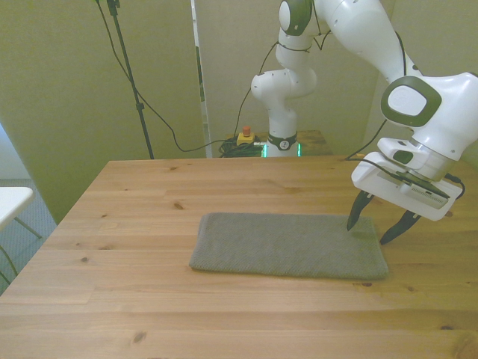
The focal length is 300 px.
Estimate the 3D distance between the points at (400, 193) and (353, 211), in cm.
9.6
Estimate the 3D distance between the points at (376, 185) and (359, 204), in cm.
5.3
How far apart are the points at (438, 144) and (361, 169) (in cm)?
13.0
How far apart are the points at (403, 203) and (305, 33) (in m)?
0.512
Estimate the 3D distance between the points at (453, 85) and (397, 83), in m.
0.087
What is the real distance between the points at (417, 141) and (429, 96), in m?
0.079
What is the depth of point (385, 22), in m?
0.623
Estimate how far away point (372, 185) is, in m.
0.573
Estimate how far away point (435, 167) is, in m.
0.519
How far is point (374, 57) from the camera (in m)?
0.676
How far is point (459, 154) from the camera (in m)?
0.512
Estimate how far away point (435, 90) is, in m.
0.511
